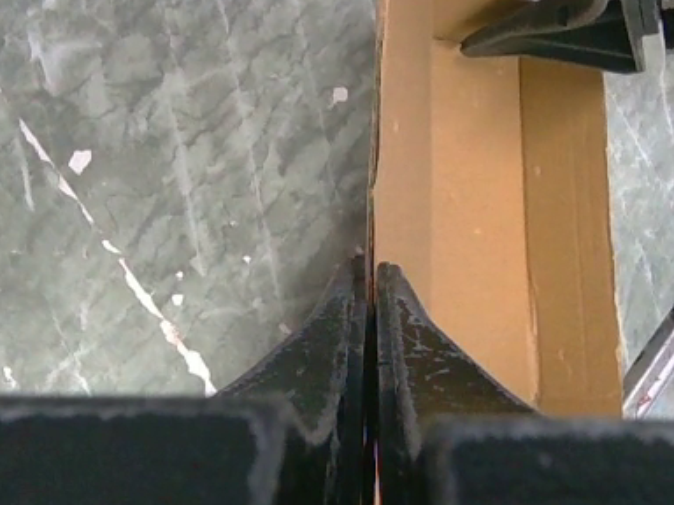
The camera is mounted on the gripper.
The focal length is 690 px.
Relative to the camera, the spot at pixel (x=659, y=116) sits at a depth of 16.5 inches.
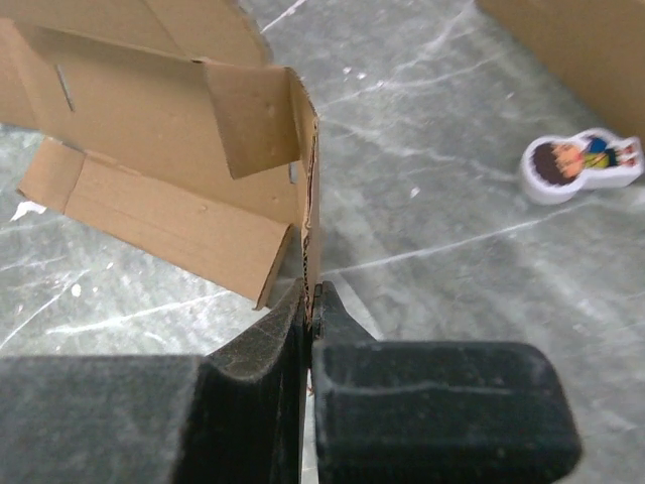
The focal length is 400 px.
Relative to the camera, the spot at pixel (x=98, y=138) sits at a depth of 9.7 inches.
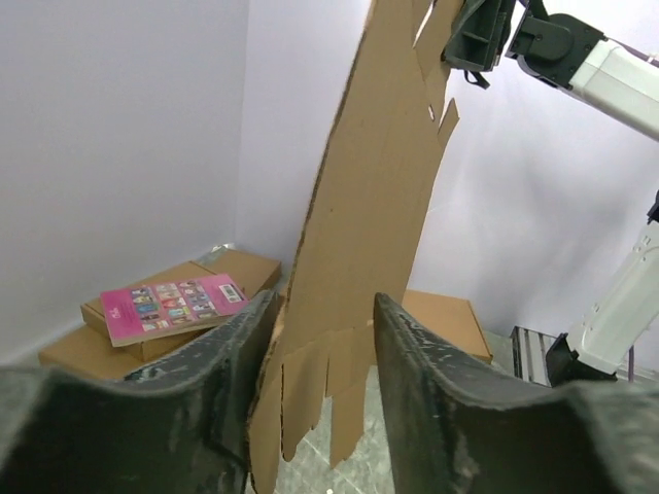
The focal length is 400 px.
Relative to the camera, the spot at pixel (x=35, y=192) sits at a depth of 21.9 inches.
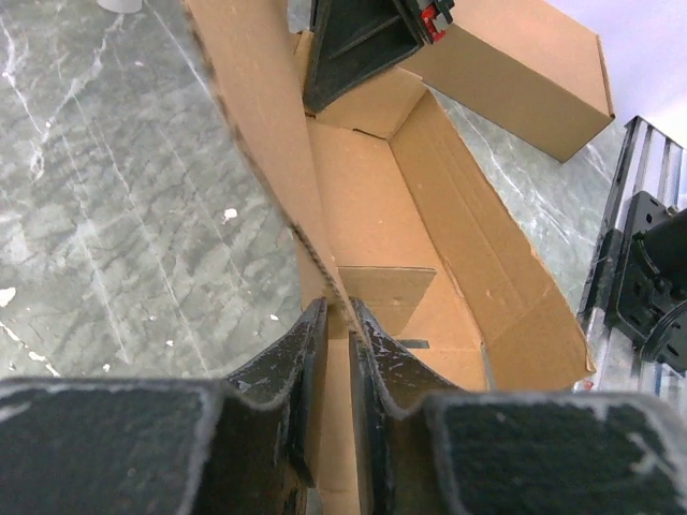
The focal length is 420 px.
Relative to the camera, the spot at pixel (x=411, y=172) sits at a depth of 11.4 inches.
